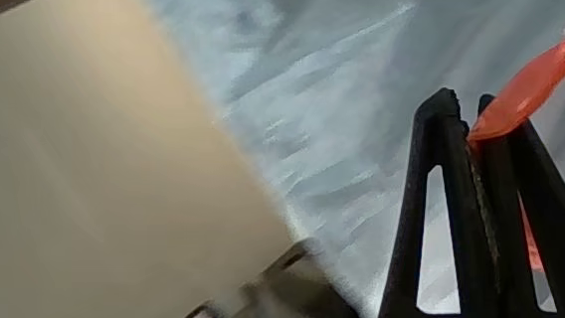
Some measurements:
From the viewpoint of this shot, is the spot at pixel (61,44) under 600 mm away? no
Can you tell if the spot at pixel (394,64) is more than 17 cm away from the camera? yes
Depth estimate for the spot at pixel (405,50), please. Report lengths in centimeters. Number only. 21.9
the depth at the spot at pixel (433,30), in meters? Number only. 0.220
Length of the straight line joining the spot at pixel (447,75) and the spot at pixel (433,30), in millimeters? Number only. 17
